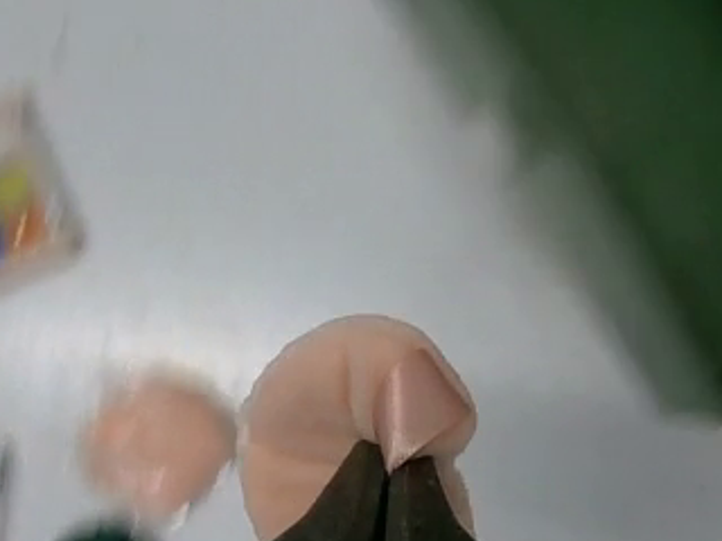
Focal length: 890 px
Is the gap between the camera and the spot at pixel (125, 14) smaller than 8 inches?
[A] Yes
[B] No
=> [B]
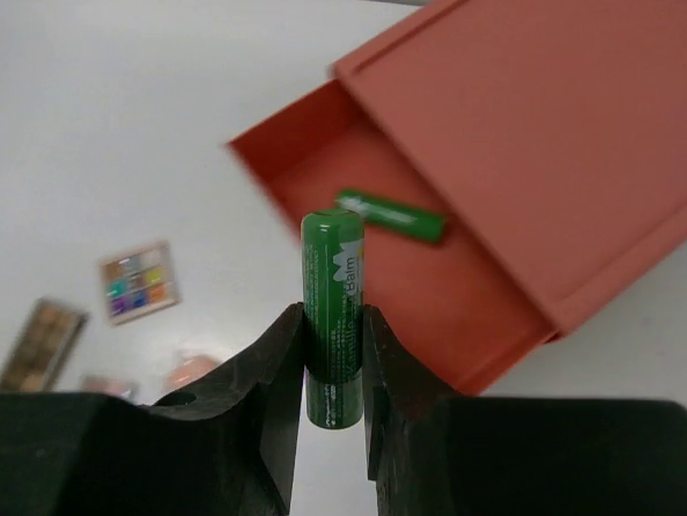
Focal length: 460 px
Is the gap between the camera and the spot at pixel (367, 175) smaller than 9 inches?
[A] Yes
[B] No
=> [B]
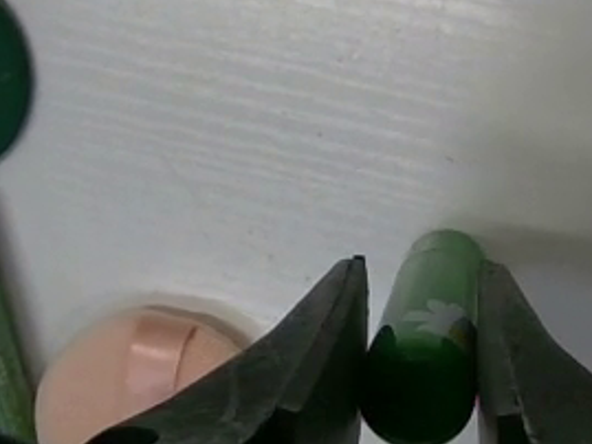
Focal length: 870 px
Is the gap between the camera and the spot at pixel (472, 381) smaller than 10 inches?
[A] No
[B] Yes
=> [B]
